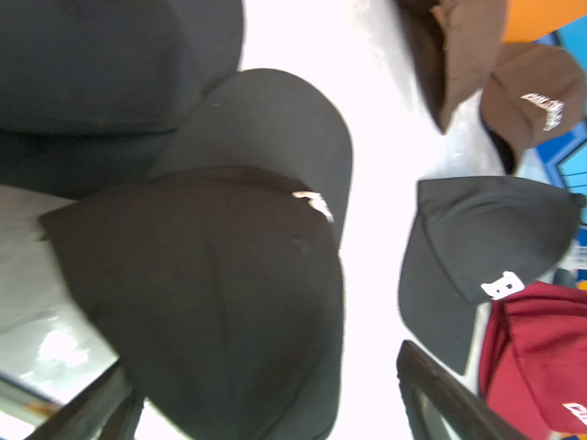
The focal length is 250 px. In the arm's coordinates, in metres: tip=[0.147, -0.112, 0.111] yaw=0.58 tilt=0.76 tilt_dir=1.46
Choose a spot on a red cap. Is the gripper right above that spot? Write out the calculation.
Red cap: pixel (560, 362)
Where the gripper would land: (277, 354)
Offset right in the image ≈ 0.411 m
Offset up in the image ≈ -0.104 m
Image right, in the arm's axes = (cos(yaw), sin(yaw)) = (cos(0.58), sin(0.58)) = (0.836, 0.548)
Image up, in the arm's axes = (-sin(yaw), cos(yaw)) = (-0.548, 0.836)
Move = offset right × image right + offset up × image up = 0.411 × (0.836, 0.548) + (-0.104) × (-0.548, 0.836) = (0.401, 0.138) m
Target = tip + move = (0.147, -0.112) + (0.401, 0.138) = (0.548, 0.026) m
Length of the move = √(0.401² + 0.138²) = 0.424 m
Lined up (within 0.02 m)? 0.424 ≥ 0.02, so no
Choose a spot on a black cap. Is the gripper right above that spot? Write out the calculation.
Black cap: pixel (493, 232)
Where the gripper would land: (277, 354)
Offset right in the image ≈ 0.301 m
Offset up in the image ≈ 0.045 m
Image right, in the arm's axes = (cos(yaw), sin(yaw)) = (cos(0.58), sin(0.58)) = (0.836, 0.548)
Image up, in the arm's axes = (-sin(yaw), cos(yaw)) = (-0.548, 0.836)
Move = offset right × image right + offset up × image up = 0.301 × (0.836, 0.548) + 0.045 × (-0.548, 0.836) = (0.227, 0.203) m
Target = tip + move = (0.147, -0.112) + (0.227, 0.203) = (0.374, 0.091) m
Length of the move = √(0.227² + 0.203²) = 0.305 m
Lined up (within 0.02 m)? 0.305 ≥ 0.02, so no
